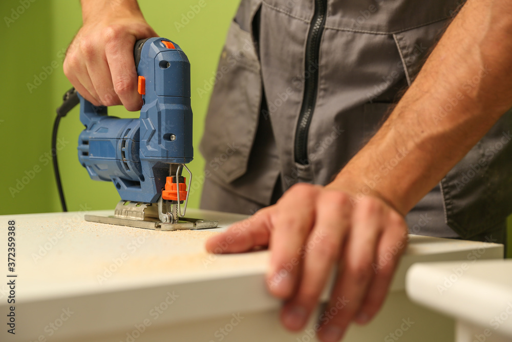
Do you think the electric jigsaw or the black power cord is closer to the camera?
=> the electric jigsaw
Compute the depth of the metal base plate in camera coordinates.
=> about 693 mm
